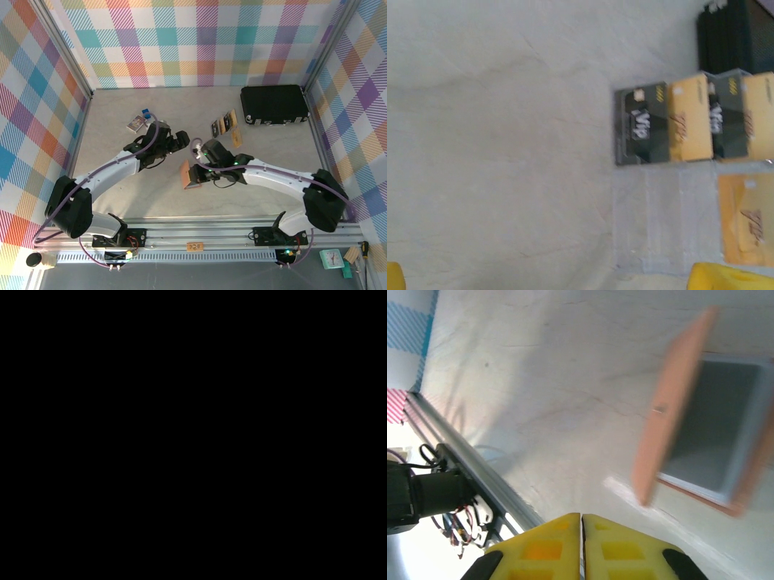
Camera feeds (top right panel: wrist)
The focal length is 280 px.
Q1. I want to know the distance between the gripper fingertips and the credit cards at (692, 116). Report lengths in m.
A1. 0.256 m

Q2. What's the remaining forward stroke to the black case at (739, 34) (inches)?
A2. 13.7 in

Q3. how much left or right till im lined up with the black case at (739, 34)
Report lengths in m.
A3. right by 0.262 m

